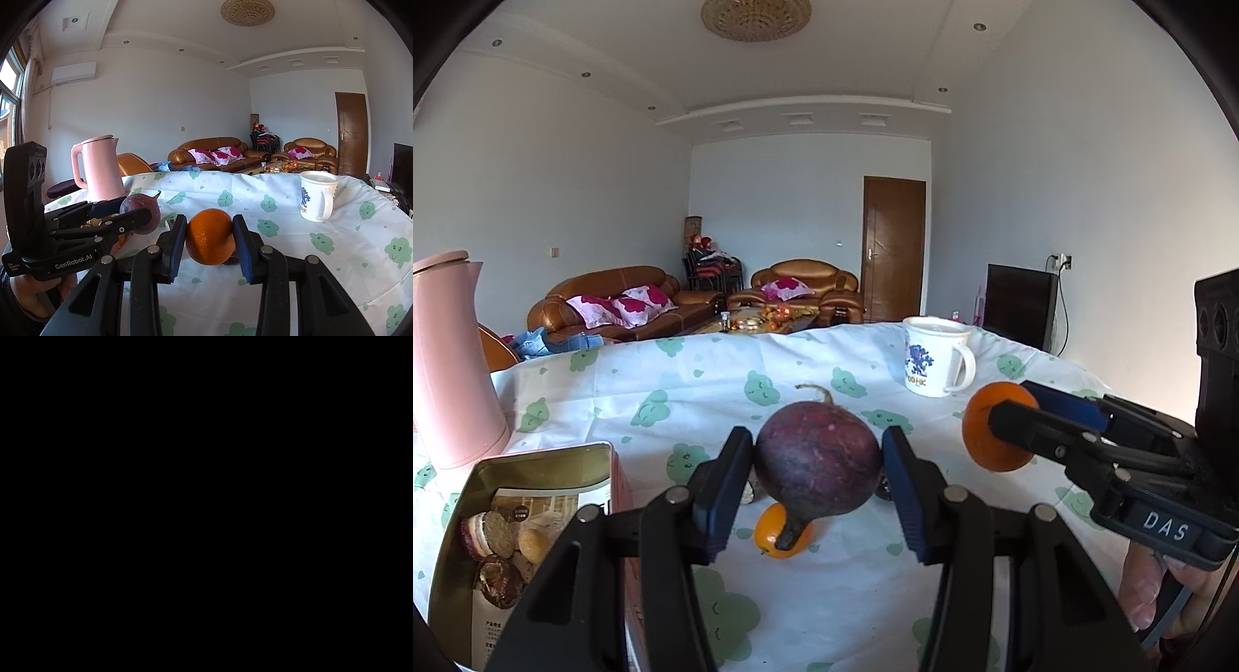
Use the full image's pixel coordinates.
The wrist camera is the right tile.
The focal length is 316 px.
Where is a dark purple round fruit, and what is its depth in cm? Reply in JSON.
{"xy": [819, 458], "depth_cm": 10.2}
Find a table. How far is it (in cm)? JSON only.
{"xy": [703, 372], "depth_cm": 40.5}
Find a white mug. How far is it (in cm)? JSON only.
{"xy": [935, 357], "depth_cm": 39.6}
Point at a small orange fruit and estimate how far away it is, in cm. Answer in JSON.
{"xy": [768, 527], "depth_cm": 17.0}
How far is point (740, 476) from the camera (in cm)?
9.7
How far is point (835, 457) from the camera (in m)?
0.10
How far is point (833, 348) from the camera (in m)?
0.48
